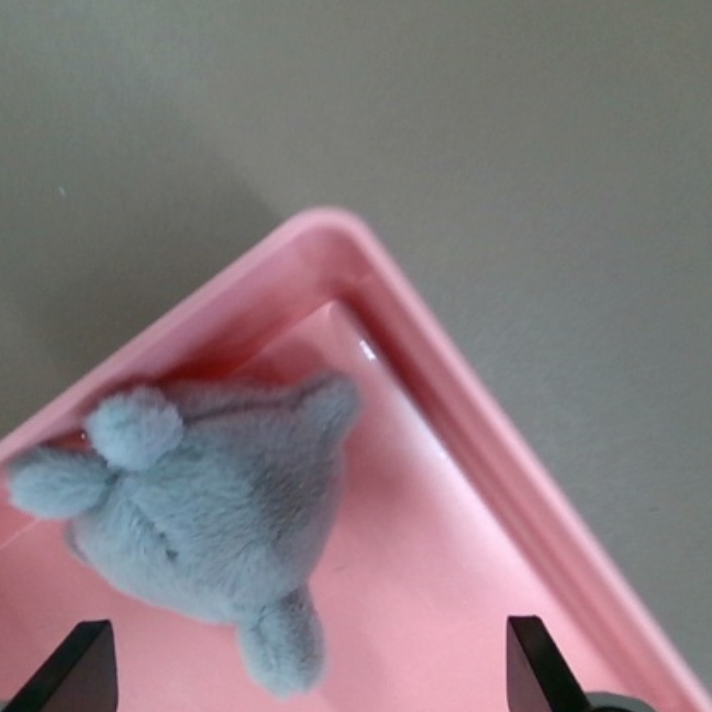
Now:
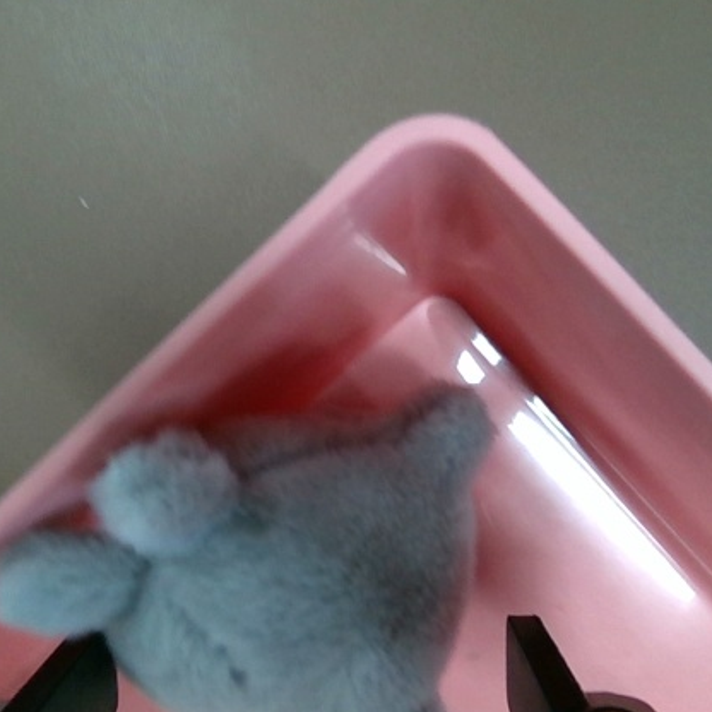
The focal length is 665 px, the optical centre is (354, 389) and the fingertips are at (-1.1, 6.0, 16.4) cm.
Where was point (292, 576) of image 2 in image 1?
[214, 490]
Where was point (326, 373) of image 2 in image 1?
[249, 351]
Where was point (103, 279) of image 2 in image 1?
[74, 256]
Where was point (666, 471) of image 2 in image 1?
[483, 450]
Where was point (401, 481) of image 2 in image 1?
[293, 434]
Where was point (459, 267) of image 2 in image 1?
[352, 285]
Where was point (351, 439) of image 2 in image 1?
[262, 402]
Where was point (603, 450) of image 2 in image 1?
[444, 426]
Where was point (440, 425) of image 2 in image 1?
[325, 398]
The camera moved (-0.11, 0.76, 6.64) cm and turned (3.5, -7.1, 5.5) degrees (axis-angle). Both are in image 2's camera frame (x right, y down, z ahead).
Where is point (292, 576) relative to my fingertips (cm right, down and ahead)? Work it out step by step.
In image 1: (214, 490)
Lens distortion: small
With the camera's turn undone = (214, 490) rotated by (-3.5, 7.1, -5.5) degrees = (309, 539)
Shift in y = 539 − 576 = -37 px
Pixels from centre = 539 − 389 = 150 px
Depth = (focal length × move down − pixels from centre × move ahead) / shift = (665 × 0.76 − 150 × 6.64) / (-37) = (505.4 − 996) / (-37) = -490.6 / (-37) = 13.3 cm
Right of the camera = (x − centre x) × depth / focal length = (292 − 354) × 13.3 / 665 = -1.2 cm
Down from the camera = (y − centre y) × depth / focal length = (576 − 389) × 13.3 / 665 = 3.7 cm
Offset = (right, down, depth) − fingertips = (-1.2, 3.7, 13.3) − (-1.1, 6.0, 16.4) = (-0.1, -2.3, -3.1) cm
Would closing now pinch that exact spot? no
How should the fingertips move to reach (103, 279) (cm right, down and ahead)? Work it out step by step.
In image 1: (74, 256)
Lens distortion: small
With the camera's turn undone = (74, 256) rotated by (-3.5, 7.1, -5.5) degrees = (160, 325)
Shift in x = 160 − 103 = 57 px
Pixels from centre = 160 − 354 = -194 px
Depth = (focal length × move right − pixels from centre × move ahead) / shift = (665 × (-0.11) − (-194) × 6.64) / 57 = (-73.15 − (-1288.16)) / 57 = 1215.01 / 57 = 21.3 cm
Right of the camera = (x − centre x) × depth / focal length = (103 − 354) × 21.3 / 665 = -8.0 cm
Down from the camera = (y − centre y) × depth / focal length = (279 − 389) × 21.3 / 665 = -3.5 cm
Offset = (right, down, depth) − fingertips = (-8.0, -3.5, 21.3) − (-1.1, 6.0, 16.4) = (-6.9, -9.5, 4.9) cm
Would closing now pinch that exact spot? no
